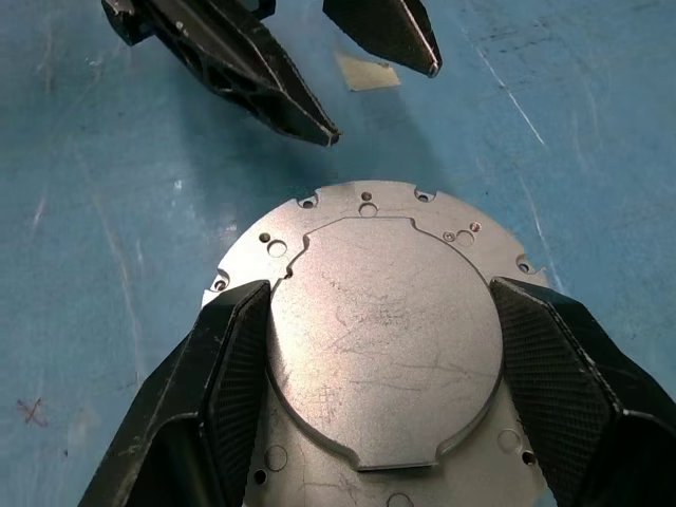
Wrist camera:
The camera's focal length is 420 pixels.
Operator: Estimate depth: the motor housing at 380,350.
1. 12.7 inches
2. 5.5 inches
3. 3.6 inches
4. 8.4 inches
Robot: 3
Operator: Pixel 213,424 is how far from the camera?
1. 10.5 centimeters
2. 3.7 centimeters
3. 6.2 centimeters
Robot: 3
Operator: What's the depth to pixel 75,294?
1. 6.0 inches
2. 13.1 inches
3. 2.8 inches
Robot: 1
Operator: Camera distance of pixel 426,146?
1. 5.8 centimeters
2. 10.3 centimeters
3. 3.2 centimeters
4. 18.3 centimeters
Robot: 4
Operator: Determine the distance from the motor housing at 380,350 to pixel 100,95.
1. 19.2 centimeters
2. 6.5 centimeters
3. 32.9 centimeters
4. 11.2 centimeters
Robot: 1
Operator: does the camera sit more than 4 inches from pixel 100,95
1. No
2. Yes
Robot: 2
